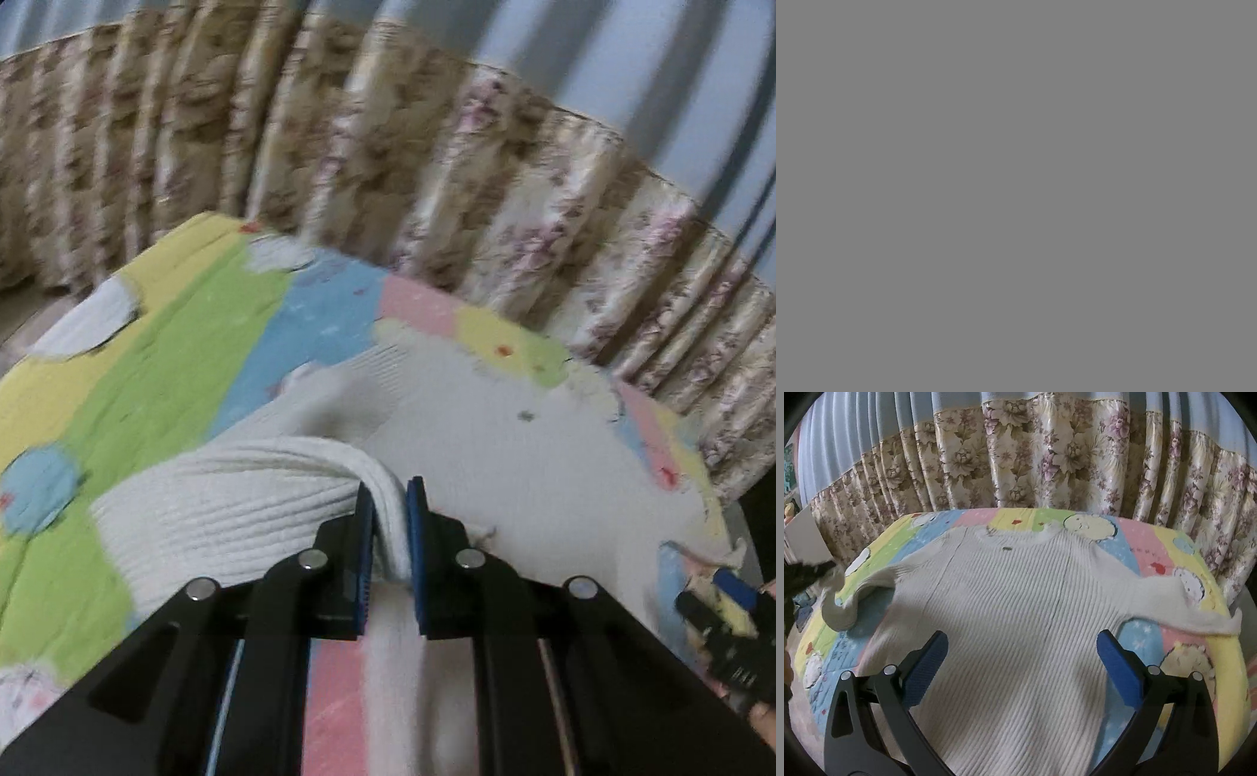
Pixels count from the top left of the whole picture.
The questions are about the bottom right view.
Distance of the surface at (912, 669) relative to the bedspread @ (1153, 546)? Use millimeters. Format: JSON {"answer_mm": 493}
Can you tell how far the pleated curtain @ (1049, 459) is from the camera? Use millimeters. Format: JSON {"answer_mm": 508}
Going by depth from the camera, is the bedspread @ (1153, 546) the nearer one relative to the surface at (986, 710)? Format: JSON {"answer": false}
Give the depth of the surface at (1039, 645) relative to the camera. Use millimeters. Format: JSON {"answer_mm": 209}
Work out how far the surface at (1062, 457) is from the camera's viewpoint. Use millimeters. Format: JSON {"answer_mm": 503}
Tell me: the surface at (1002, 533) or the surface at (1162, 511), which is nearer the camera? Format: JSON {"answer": "surface at (1002, 533)"}
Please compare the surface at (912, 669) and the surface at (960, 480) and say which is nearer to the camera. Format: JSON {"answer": "surface at (912, 669)"}
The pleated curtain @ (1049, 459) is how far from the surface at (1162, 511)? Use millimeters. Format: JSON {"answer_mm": 469}
